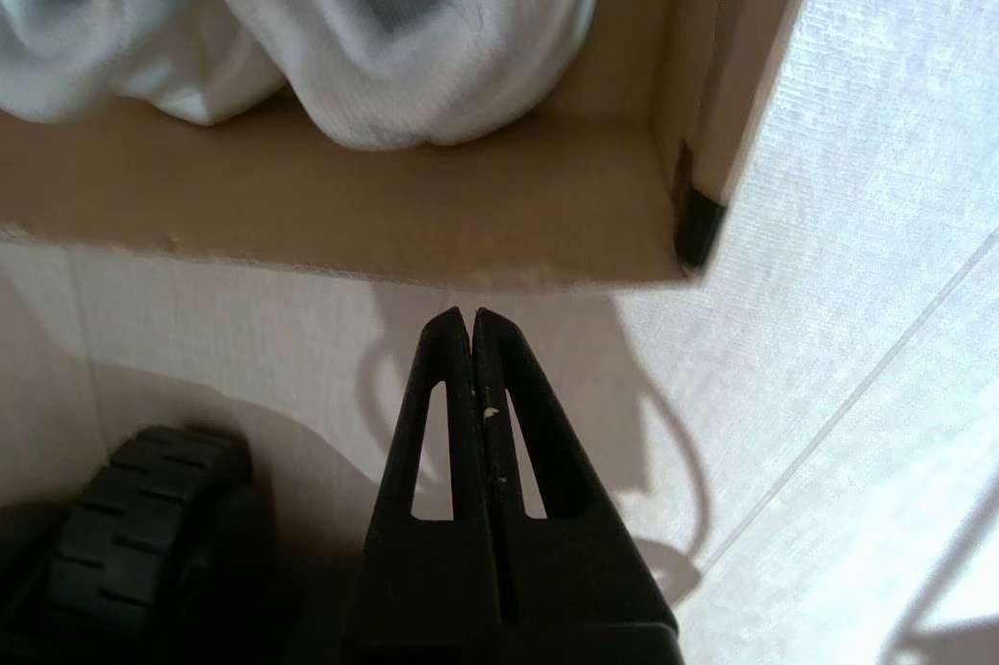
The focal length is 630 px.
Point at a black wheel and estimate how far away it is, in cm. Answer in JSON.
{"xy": [138, 524], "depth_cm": 30.4}
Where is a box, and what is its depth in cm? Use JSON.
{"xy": [576, 201], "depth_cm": 16.4}
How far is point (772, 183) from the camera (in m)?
0.24
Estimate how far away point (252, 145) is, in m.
0.20
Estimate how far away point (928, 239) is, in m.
0.24
